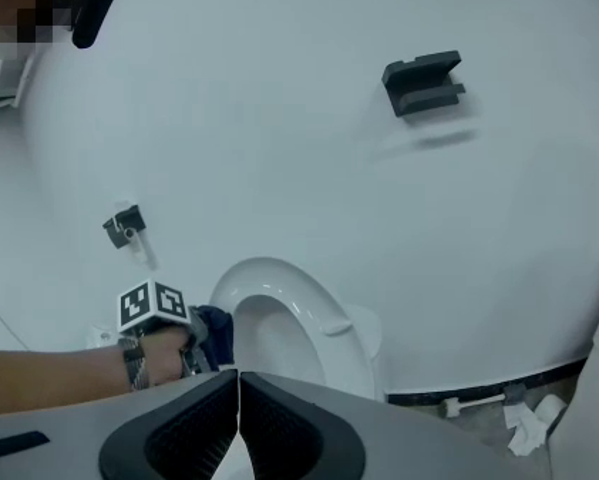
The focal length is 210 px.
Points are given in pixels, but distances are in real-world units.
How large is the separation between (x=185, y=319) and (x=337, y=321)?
244mm

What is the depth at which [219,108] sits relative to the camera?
569 mm

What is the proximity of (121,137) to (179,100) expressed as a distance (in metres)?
0.344

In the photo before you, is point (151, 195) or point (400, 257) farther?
point (151, 195)

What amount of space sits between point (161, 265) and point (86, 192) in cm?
65.8

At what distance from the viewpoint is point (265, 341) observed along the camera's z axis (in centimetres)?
39.7

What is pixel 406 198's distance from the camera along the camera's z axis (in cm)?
55.5

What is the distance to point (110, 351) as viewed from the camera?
0.163 meters

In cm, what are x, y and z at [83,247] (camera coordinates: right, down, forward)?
(-139.2, 0.4, 95.3)

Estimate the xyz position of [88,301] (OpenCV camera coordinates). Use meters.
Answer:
(-1.594, 0.444, 1.094)

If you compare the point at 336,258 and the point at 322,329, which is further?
the point at 336,258

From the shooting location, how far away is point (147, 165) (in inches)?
26.56

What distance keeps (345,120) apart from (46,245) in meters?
1.977

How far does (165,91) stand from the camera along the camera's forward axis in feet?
1.877

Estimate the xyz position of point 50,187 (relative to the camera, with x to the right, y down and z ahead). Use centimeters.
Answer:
(-169.9, -45.9, 87.0)

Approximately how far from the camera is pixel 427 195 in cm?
54.1

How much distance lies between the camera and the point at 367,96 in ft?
1.635

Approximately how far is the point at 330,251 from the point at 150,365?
0.537 m

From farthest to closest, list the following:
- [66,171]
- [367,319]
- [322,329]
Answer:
[66,171] > [367,319] > [322,329]

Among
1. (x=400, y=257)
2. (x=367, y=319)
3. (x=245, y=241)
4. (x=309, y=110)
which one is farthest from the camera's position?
(x=245, y=241)

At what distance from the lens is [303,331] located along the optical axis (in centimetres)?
37.2

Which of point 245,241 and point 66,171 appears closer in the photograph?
point 245,241

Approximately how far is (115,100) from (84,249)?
1.006 meters
